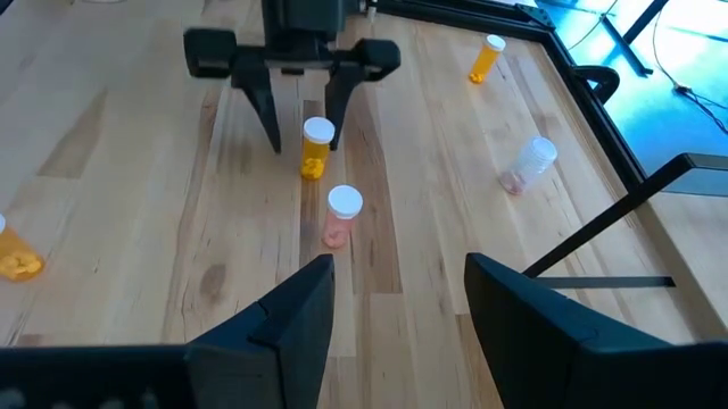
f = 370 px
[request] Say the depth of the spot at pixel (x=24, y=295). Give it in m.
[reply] 0.245
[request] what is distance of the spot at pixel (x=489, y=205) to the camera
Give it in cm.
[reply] 39.1
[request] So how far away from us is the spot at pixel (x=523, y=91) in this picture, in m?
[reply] 0.531
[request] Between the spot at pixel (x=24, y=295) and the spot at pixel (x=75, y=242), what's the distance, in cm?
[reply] 4.4
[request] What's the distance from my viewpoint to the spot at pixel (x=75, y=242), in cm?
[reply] 27.1
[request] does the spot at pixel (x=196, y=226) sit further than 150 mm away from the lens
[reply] Yes.
